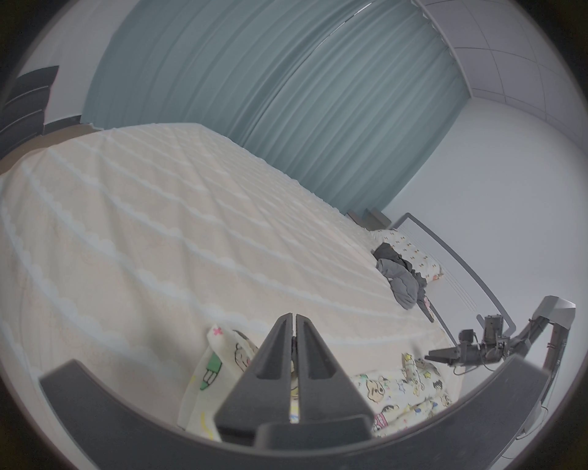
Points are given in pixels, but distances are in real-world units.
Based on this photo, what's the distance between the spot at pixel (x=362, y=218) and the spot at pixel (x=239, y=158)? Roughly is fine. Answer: 158 cm
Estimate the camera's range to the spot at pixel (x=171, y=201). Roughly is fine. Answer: 23 cm
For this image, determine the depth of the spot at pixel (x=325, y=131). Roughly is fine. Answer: 116 cm
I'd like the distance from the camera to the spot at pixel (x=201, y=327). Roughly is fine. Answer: 13 cm
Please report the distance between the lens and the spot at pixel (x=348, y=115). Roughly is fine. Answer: 110 cm
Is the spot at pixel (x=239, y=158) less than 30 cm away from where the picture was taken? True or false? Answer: False
